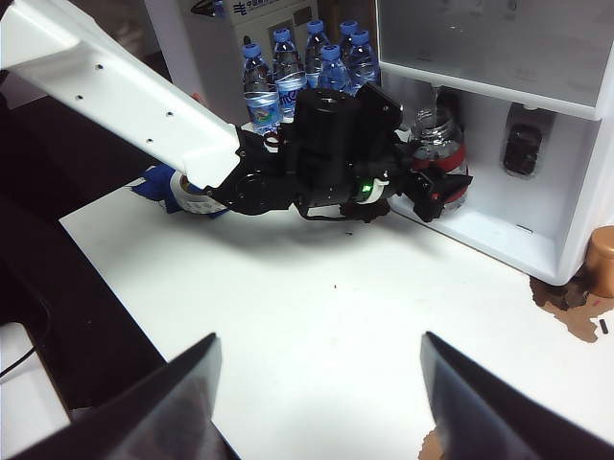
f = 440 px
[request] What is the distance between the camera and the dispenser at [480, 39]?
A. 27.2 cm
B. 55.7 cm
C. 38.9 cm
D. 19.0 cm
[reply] C
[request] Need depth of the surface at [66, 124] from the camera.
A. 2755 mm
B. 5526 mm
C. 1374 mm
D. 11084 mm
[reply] A
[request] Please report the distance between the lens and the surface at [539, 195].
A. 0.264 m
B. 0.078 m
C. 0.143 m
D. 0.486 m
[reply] D
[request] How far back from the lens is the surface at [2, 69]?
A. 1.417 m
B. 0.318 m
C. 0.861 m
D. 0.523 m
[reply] B
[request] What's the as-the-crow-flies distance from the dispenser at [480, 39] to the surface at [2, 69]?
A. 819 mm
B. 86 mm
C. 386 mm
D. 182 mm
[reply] C
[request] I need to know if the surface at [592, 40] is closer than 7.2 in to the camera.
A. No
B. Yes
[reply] A
